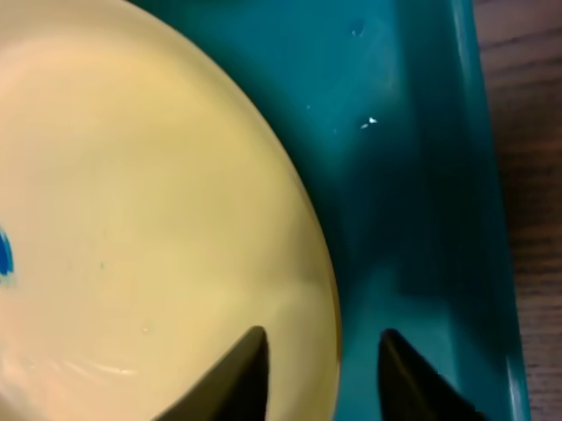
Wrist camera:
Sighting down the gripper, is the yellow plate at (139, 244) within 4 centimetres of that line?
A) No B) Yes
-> A
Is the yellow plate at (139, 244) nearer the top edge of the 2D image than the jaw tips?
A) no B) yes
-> B
